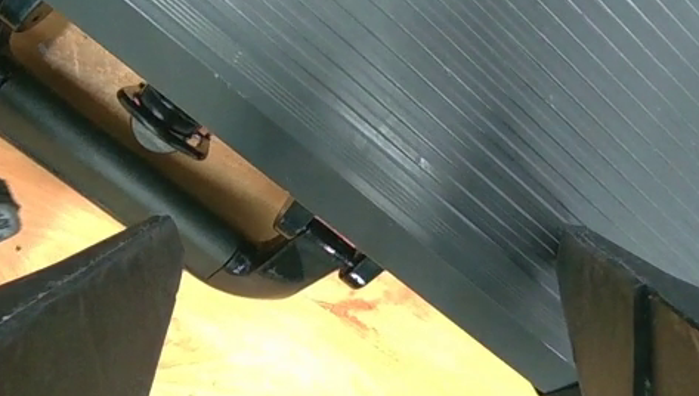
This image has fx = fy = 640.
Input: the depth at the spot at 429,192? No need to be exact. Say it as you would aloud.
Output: fourteen centimetres
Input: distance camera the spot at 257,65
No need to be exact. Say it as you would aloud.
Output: thirteen centimetres
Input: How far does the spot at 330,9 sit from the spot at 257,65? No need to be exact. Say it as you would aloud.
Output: two centimetres
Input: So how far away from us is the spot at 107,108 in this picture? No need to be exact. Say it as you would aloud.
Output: twenty-one centimetres
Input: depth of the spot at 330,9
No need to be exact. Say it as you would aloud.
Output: thirteen centimetres
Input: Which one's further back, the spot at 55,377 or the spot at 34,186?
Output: the spot at 34,186
